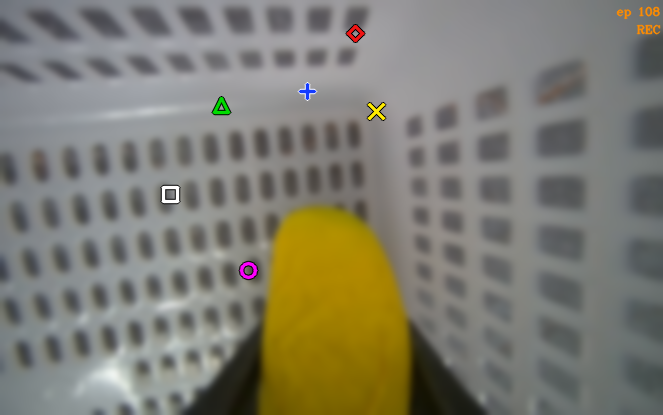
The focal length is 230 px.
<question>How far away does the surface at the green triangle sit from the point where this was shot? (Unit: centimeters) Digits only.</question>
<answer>8.8</answer>
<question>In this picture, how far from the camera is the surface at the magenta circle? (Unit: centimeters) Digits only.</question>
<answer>9.9</answer>
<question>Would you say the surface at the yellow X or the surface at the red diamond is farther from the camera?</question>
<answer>surface at the yellow X</answer>
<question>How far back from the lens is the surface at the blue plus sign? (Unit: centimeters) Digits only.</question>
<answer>9.0</answer>
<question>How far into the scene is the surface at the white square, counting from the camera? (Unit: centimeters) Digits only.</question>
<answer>9.0</answer>
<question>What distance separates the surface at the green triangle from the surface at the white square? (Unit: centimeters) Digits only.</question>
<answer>3.8</answer>
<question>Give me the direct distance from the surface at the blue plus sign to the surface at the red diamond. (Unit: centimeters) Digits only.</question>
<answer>2.8</answer>
